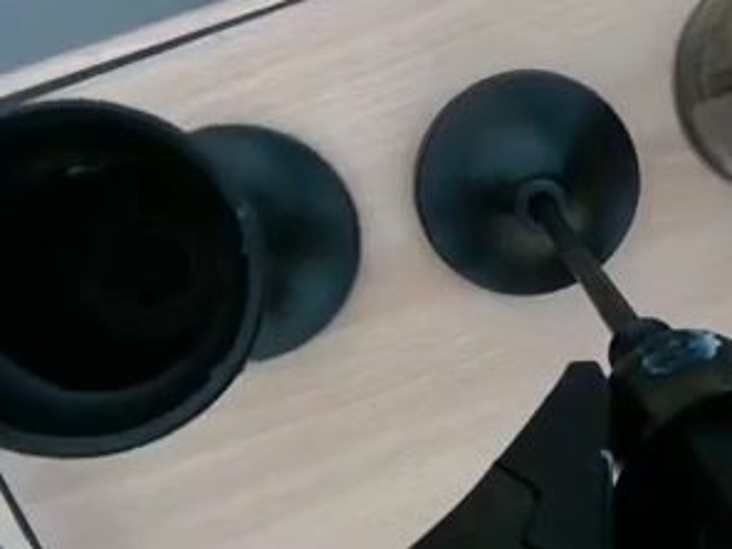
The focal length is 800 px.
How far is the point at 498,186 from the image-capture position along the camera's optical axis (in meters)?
0.235

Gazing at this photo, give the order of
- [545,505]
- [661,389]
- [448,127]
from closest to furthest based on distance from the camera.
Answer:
[545,505] < [661,389] < [448,127]

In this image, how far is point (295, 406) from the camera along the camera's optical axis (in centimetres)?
25.2

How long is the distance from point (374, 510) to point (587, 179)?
0.122 metres

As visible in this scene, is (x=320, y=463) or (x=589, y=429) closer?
(x=589, y=429)

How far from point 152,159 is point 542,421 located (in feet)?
0.158

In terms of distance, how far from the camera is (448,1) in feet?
0.799

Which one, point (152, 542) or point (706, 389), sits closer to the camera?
point (706, 389)

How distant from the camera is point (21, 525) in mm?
252

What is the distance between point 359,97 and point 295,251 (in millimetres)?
50

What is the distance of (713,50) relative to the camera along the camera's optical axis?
0.219 metres

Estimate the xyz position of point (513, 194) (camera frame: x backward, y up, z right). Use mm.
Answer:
(-234, 24, 44)

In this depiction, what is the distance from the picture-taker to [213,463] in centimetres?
25.2

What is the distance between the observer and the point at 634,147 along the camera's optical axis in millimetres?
241

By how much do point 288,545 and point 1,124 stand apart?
19.9 centimetres

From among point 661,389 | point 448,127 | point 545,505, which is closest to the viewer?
point 545,505

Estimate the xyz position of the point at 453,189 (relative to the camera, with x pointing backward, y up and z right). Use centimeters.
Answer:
(-23.7, 2.5, 2.6)

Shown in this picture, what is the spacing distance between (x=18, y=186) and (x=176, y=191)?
1.4 cm

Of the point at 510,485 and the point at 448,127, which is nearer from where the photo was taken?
the point at 510,485

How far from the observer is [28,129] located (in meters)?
0.082

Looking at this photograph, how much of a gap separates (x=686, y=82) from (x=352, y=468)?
0.160m

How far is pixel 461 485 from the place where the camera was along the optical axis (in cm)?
25.6

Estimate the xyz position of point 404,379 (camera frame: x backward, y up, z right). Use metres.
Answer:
(-0.252, -0.032, 0.013)
